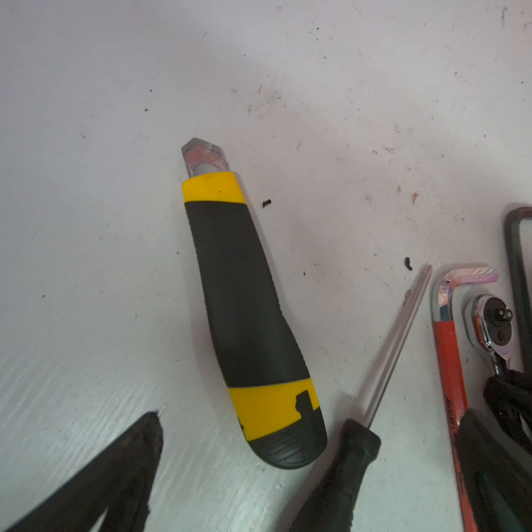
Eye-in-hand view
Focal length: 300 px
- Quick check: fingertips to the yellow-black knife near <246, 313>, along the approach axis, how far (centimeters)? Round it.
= 6
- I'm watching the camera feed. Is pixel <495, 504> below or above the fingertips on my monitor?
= below
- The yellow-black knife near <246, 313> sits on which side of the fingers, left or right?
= left
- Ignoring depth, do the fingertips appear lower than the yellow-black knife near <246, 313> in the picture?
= yes
